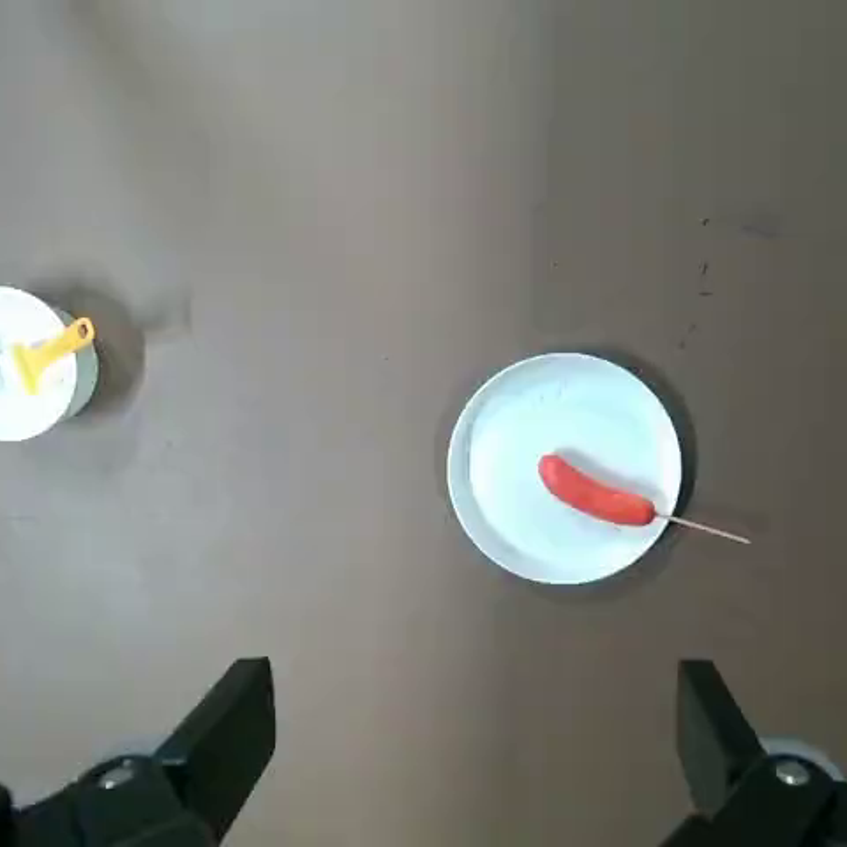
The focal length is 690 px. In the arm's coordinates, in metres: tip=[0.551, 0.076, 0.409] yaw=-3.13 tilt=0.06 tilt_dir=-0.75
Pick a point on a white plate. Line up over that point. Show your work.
White plate: pixel (579, 406)
Spot straight below the gripper: (530, 457)
Offset right in the picture ≈ 0.039 m
Offset up in the picture ≈ 0.041 m
Picture right, in the arm's axes = (cos(yaw), sin(yaw)) = (cos(-3.13), sin(-3.13)) = (-1.000, -0.012)
Picture up, in the arm's axes = (-sin(yaw), cos(yaw)) = (0.012, -1.000)
Move = offset right × picture right + offset up × picture up = 0.039 × (-1.000, -0.012) + 0.041 × (0.012, -1.000) = (-0.039, -0.041) m
Target = tip + move = (0.551, 0.076) + (-0.039, -0.041) = (0.512, 0.035) m
Distance to move = √((-0.039)² + (-0.041)²) = 0.057 m
Lined up before the move (within 0.02 m)? 0.057 ≥ 0.02, so no
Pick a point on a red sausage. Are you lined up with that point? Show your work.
Red sausage: pixel (595, 498)
Spot straight below the gripper: (530, 457)
Offset right in the picture ≈ 0.051 m
Offset up in the picture ≈ -0.030 m
Picture right, in the arm's axes = (cos(yaw), sin(yaw)) = (cos(-3.13), sin(-3.13)) = (-1.000, -0.012)
Picture up, in the arm's axes = (-sin(yaw), cos(yaw)) = (0.012, -1.000)
Move = offset right × picture right + offset up × picture up = 0.051 × (-1.000, -0.012) + (-0.030) × (0.012, -1.000) = (-0.051, 0.029) m
Target = tip + move = (0.551, 0.076) + (-0.051, 0.029) = (0.500, 0.105) m
Distance to move = √((-0.051)² + 0.029²) = 0.059 m
Lined up (within 0.02 m)? 0.059 ≥ 0.02, so no
